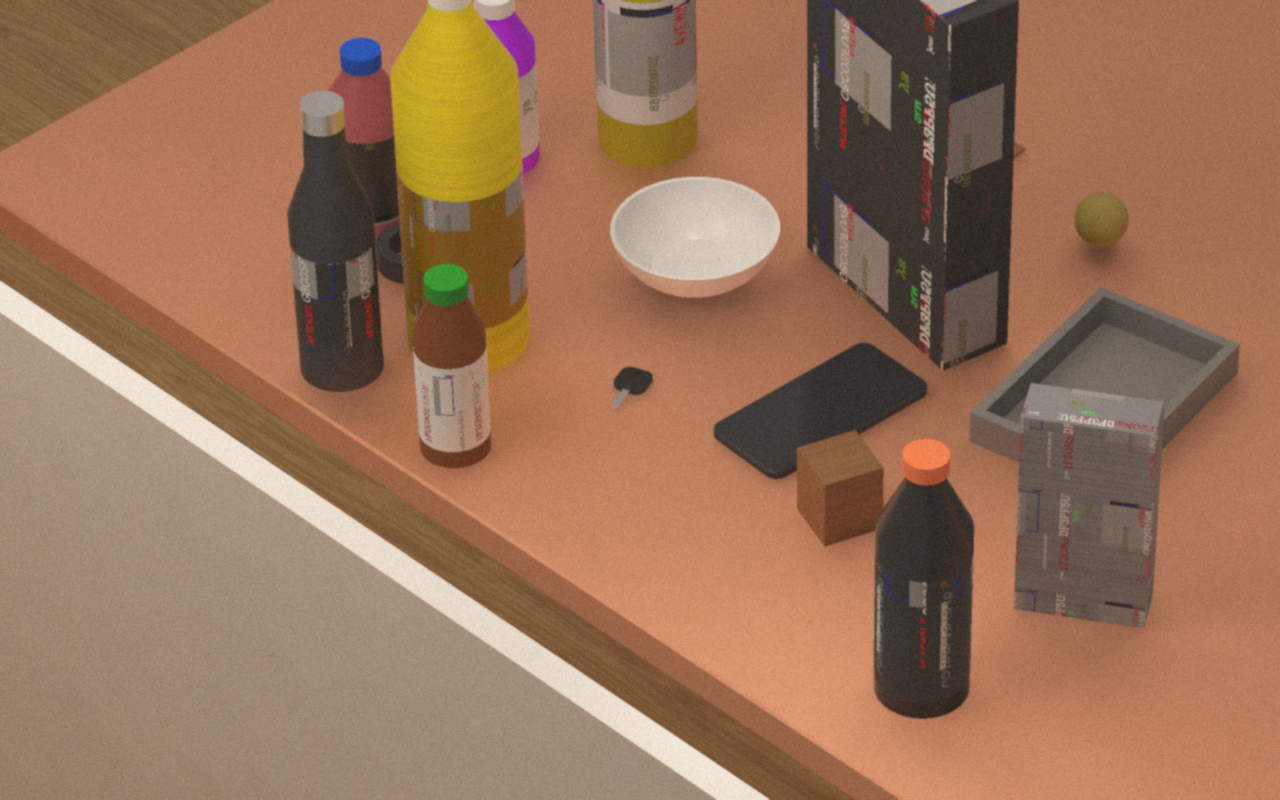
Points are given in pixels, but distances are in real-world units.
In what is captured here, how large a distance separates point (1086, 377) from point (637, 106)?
41.4 centimetres

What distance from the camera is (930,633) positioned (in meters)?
3.137

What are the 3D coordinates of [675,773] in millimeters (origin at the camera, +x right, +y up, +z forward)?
(20, -207, 2705)

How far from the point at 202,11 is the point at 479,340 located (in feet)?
6.474

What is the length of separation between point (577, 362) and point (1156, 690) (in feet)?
1.711

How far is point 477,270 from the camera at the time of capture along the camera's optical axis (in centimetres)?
341.2

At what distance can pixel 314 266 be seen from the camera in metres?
3.390

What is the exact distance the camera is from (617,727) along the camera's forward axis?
2732mm

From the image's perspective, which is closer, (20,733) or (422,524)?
(20,733)

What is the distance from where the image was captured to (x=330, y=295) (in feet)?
11.166

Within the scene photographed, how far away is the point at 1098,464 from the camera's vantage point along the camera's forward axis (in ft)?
10.393

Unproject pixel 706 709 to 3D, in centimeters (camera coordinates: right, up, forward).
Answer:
(6.0, -27.8, 437.4)

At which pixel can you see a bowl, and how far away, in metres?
(695, 235), 3.581 metres

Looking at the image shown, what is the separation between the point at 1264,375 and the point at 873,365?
0.908 feet

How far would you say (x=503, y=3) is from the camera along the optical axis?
356.8 centimetres

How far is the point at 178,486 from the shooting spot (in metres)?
2.972

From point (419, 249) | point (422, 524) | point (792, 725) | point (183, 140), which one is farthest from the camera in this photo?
point (422, 524)

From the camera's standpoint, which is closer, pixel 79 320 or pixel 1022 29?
pixel 1022 29
